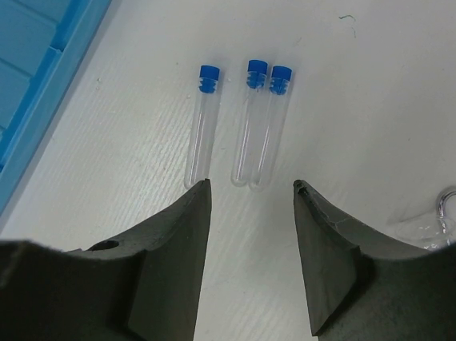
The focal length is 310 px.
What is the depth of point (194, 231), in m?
0.103
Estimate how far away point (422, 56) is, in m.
0.207
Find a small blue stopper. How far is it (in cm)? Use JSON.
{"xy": [209, 74], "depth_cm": 20.5}
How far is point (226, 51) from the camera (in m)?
0.214
